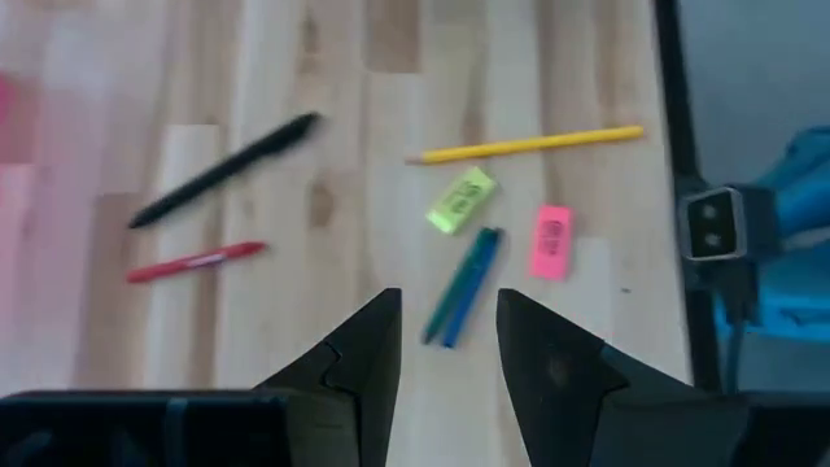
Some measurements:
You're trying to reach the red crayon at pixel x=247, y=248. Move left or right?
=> Confirmed: left.
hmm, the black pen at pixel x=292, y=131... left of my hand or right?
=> Left.
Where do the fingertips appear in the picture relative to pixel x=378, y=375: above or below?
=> In the picture, the fingertips are above pixel x=378, y=375.
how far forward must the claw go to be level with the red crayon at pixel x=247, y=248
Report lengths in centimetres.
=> Around 15.9 centimetres to go.
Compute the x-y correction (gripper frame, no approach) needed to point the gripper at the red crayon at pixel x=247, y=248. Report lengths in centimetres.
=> The sideways and vertical offset from the gripper's axis to the red crayon at pixel x=247, y=248 is 12.3 centimetres left and 4.5 centimetres down.
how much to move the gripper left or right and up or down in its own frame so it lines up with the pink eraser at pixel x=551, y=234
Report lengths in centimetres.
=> Move the gripper 8.0 centimetres right and 4.0 centimetres down.
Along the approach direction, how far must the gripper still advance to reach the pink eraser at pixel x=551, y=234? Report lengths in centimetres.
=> Approx. 17.4 centimetres.
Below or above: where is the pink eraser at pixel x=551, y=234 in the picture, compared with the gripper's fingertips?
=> In the picture, the pink eraser at pixel x=551, y=234 is above the gripper's fingertips.
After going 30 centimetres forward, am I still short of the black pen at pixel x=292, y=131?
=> no
